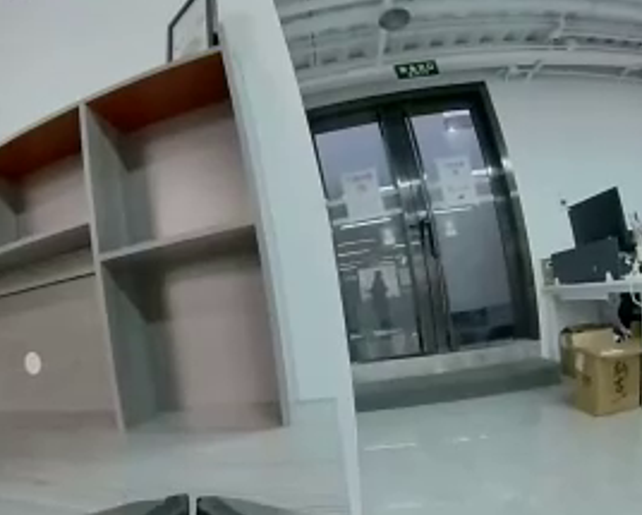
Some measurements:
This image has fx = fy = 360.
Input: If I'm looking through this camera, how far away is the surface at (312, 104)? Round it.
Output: That's 355 centimeters.
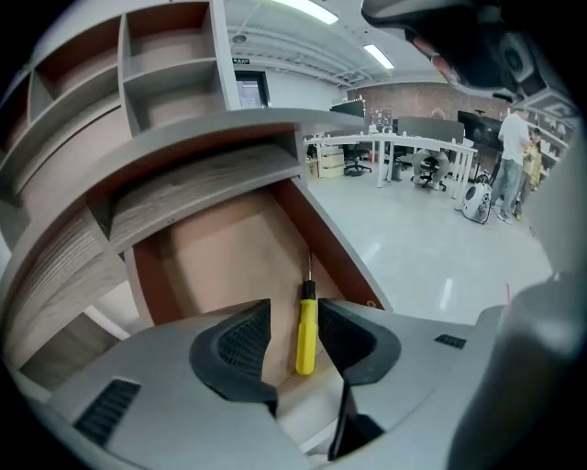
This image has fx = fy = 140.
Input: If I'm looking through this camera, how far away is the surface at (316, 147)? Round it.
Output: That's 262 centimeters.
